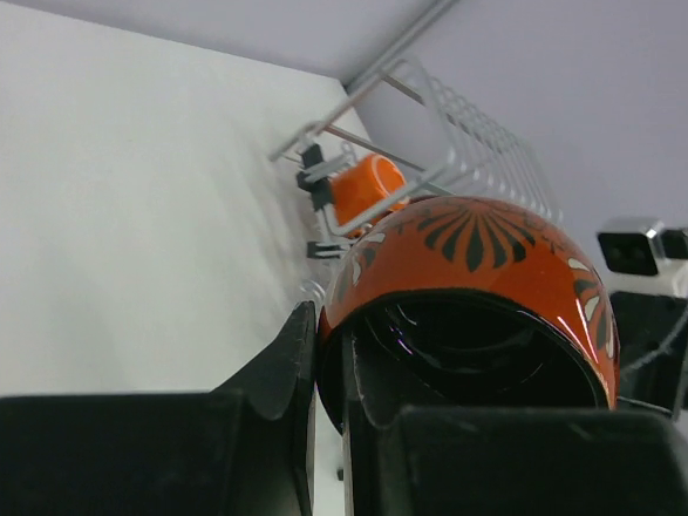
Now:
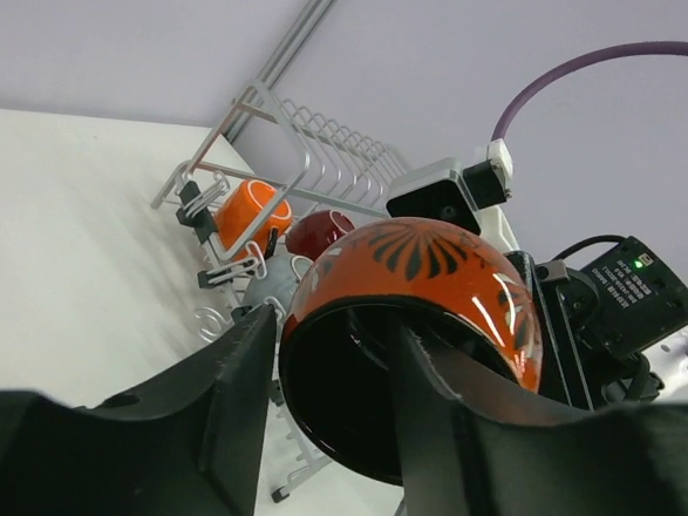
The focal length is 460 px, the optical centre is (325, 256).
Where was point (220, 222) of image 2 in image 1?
[337, 192]
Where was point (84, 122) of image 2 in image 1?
[219, 58]
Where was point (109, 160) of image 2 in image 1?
[236, 102]
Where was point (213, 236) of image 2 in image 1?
[329, 207]
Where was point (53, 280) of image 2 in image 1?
[175, 223]
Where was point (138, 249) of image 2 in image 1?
[252, 202]
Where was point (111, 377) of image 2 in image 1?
[214, 329]
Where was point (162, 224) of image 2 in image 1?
[276, 179]
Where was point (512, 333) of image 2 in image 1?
moved
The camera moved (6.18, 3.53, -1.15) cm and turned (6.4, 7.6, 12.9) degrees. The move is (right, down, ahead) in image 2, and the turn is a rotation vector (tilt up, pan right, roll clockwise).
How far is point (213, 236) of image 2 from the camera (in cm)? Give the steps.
Match in image 1: (329, 207)
Lens distortion: small
Corrected for the turn = (329, 207) rotated by (-6.4, -7.6, -12.9) degrees = (263, 265)
Shift in x = 263 - 213 = 50 px
Pixels from centre = 263 - 325 = -62 px
Depth = (focal length · move right - pixels from centre · move ahead) / shift = (460 · 6.18 - (-62) · (-1.15)) / 50 = (2842.8 - 71.3) / 50 = 2771.5 / 50 = 55.4 cm
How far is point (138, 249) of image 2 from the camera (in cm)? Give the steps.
Match in image 1: (252, 202)
Lens distortion: small
Corrected for the turn = (252, 202) rotated by (-6.4, -7.6, -12.9) degrees = (184, 277)
Shift in x = 184 - 138 = 46 px
Pixels from centre = 184 - 325 = -141 px
Depth = (focal length · move right - pixels from centre · move ahead) / shift = (460 · 6.18 - (-141) · (-1.15)) / 46 = (2842.8 - 162.15) / 46 = 2680.65 / 46 = 58.3 cm
